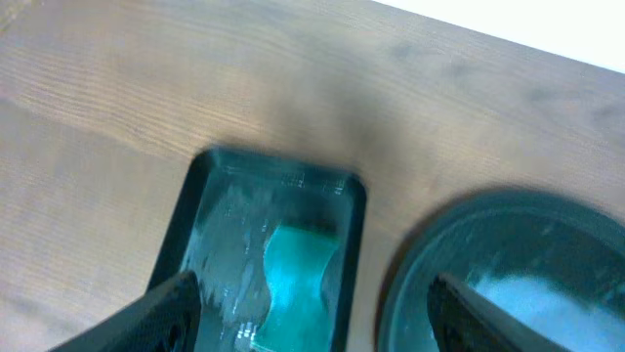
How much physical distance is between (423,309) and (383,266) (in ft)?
0.189

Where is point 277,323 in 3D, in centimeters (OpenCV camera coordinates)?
(-3.4, 13.5, 29.1)

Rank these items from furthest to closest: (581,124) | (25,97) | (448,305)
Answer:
(581,124), (25,97), (448,305)

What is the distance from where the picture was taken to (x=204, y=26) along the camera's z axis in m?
0.449

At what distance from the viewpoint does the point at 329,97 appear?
0.417 meters

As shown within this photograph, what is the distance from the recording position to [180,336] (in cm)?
8.5

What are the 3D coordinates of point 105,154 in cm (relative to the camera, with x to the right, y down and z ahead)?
(-24.7, -2.6, 37.1)

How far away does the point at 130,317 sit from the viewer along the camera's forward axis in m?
0.064

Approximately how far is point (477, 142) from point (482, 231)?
11.7 cm

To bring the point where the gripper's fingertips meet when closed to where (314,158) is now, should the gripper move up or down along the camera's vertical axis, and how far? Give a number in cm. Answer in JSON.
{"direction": "up", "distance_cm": 5.5}

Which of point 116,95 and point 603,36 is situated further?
point 603,36

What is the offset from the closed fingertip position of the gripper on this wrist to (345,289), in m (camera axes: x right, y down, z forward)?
(0.032, 0.083, 0.230)

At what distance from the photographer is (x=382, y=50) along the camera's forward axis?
1.478ft

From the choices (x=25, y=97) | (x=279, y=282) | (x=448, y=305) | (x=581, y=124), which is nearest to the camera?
(x=448, y=305)

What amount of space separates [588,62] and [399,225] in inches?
15.57

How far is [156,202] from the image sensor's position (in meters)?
0.353

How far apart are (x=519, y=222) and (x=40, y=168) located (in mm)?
555

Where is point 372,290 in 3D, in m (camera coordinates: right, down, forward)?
(0.061, 0.120, 0.332)

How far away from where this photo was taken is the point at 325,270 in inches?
13.16

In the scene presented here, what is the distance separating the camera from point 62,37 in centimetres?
43.0

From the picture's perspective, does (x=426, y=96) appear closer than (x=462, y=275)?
No

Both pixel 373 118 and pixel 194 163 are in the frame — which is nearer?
pixel 194 163

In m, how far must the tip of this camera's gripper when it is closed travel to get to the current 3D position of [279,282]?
0.222

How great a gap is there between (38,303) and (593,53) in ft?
2.478

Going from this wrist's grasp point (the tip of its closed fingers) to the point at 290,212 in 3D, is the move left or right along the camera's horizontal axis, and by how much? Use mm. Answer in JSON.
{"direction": "left", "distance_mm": 26}

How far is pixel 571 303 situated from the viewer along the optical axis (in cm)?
33.5

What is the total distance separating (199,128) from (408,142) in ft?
0.856
